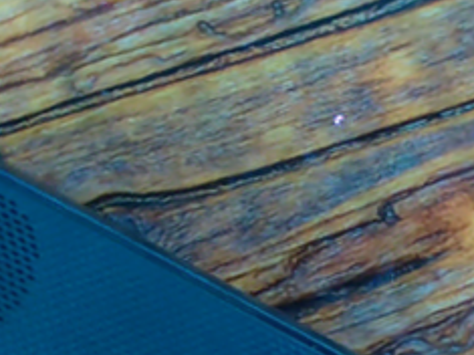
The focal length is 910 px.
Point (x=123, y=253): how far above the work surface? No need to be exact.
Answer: About 5 centimeters
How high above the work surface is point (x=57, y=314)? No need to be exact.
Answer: About 6 centimeters
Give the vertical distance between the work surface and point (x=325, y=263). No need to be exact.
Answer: About 0 centimeters
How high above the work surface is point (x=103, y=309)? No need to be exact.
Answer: About 6 centimeters
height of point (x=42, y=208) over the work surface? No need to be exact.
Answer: About 5 centimeters
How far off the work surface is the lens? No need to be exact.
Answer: About 33 centimeters
